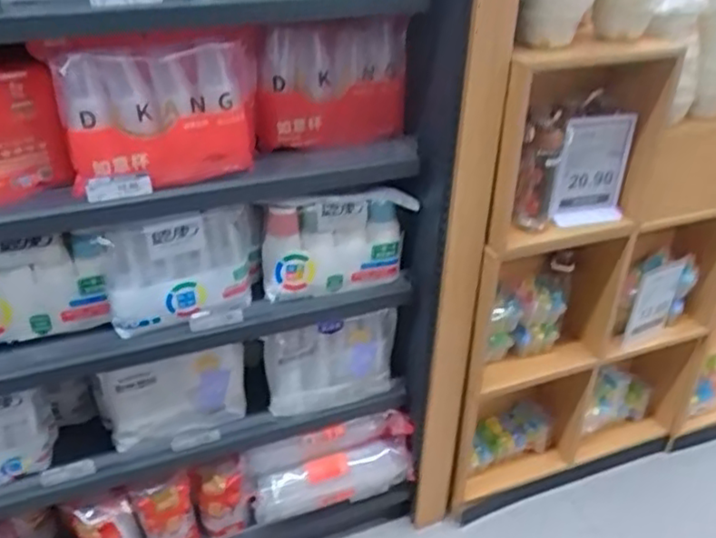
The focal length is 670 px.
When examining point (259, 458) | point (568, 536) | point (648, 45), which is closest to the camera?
point (648, 45)

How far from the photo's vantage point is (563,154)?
1.33 metres

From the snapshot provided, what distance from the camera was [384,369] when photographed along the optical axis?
1.58m

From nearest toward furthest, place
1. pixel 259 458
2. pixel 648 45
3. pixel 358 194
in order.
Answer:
pixel 648 45
pixel 358 194
pixel 259 458

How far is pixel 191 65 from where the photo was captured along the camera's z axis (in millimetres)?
1084

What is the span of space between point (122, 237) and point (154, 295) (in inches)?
5.08

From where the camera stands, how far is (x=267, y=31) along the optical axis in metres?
1.20

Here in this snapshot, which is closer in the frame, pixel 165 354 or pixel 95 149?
pixel 95 149

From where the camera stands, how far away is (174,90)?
1094 mm

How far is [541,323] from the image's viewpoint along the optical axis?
1545 mm

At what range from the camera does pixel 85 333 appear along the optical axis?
1294 mm

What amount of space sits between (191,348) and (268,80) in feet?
1.78

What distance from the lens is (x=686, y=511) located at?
180.5 centimetres

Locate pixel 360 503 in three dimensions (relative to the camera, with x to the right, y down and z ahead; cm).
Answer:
(0.7, 60.0, 172.2)

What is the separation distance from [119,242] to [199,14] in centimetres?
41.8

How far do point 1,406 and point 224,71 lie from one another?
2.514 ft

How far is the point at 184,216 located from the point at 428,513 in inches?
40.60

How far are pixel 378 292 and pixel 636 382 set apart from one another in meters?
0.88

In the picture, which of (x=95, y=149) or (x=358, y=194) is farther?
(x=358, y=194)

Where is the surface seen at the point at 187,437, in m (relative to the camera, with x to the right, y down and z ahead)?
(-0.371, 0.366, 1.466)

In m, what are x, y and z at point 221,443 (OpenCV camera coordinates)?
(-0.302, 0.387, 1.494)

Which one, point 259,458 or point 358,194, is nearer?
point 358,194

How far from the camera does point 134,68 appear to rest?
3.454ft
